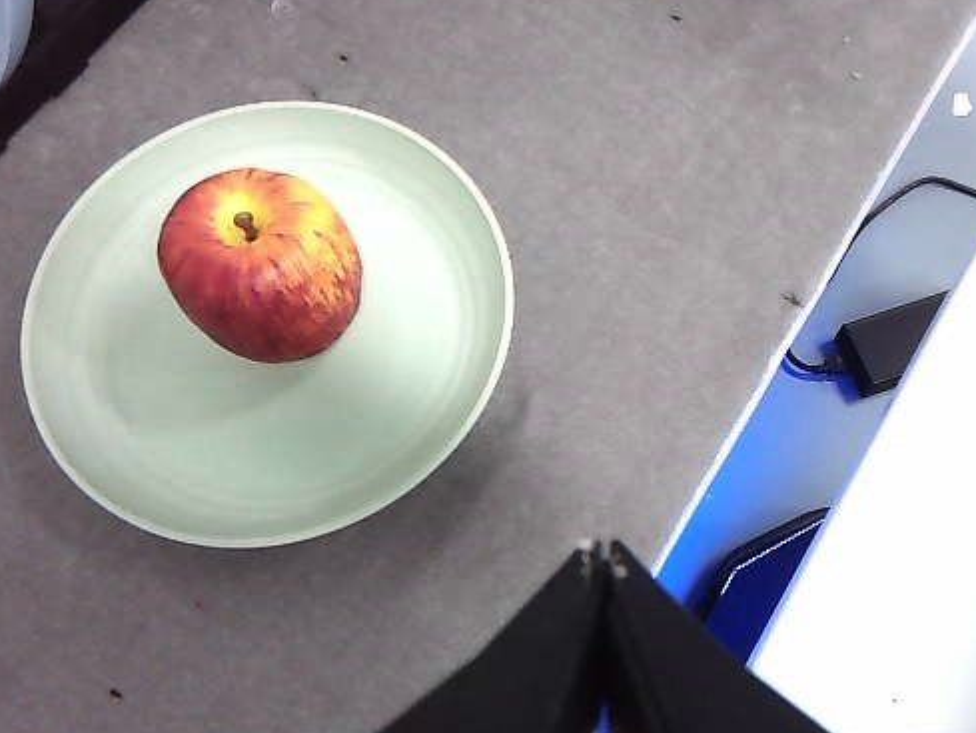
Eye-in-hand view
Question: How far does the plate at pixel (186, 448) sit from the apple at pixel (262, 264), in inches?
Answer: Estimated: 3.7 in.

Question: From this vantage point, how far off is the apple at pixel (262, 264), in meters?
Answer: Looks like 0.335 m.

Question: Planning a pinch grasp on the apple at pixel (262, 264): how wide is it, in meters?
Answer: The apple at pixel (262, 264): about 0.070 m.

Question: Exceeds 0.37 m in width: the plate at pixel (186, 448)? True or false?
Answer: False.

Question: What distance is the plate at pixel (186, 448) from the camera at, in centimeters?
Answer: 37.7 cm, roughly.

